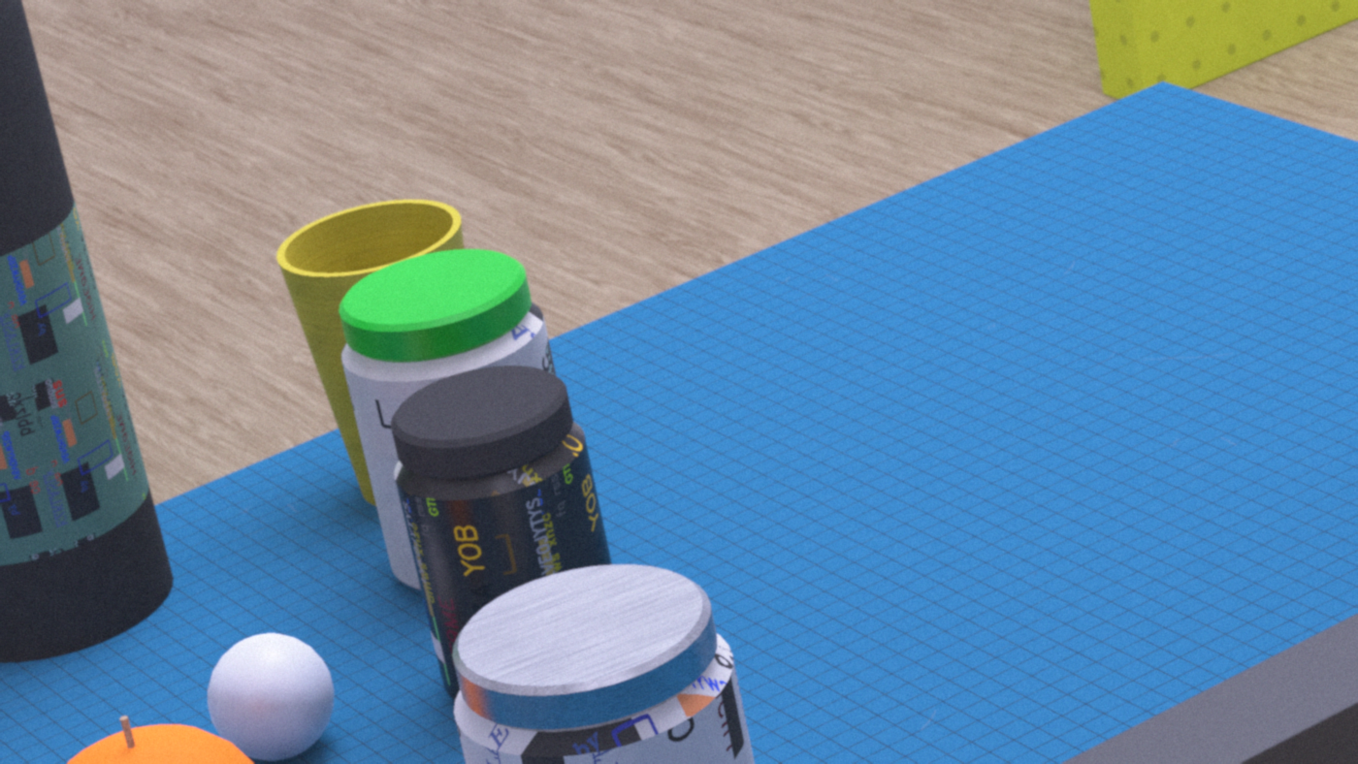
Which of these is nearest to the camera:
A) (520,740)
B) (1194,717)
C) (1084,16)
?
(1194,717)

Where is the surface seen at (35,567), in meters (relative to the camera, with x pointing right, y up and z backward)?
(-0.233, -0.067, -1.480)

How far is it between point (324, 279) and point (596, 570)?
0.334m

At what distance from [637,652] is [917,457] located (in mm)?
378

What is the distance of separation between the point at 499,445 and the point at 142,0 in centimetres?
398.8

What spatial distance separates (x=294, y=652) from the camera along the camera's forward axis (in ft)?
4.510

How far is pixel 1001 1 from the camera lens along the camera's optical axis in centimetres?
463.4

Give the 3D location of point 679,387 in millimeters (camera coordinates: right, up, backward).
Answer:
(0, -2, -1613)

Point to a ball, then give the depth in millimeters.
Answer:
(271, 696), 1365 millimeters

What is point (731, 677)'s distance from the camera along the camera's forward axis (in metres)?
1.176

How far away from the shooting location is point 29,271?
144.5 cm

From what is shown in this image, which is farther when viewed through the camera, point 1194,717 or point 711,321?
point 711,321

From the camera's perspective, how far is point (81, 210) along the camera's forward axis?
456.2 centimetres

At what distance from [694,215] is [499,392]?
2842mm

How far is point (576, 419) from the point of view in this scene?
1603 mm

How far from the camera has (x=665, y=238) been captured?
4164mm

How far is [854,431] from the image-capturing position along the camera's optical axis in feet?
5.069

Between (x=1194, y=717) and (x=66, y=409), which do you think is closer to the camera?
(x=1194, y=717)
